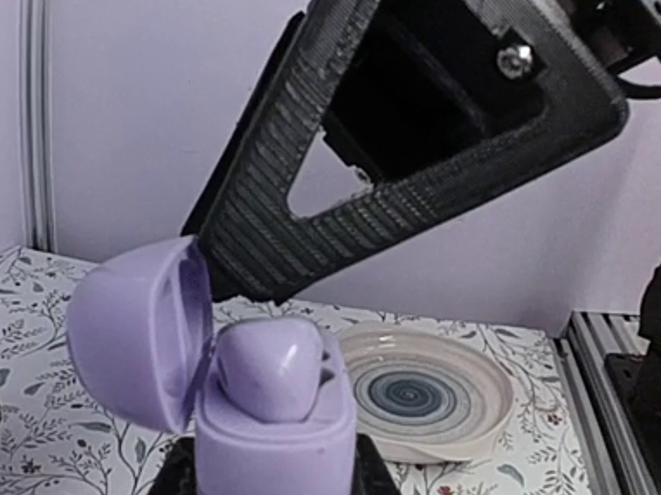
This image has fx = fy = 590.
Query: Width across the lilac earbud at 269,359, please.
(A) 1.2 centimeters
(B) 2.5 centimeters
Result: A
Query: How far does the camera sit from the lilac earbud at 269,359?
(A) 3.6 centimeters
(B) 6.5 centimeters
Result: B
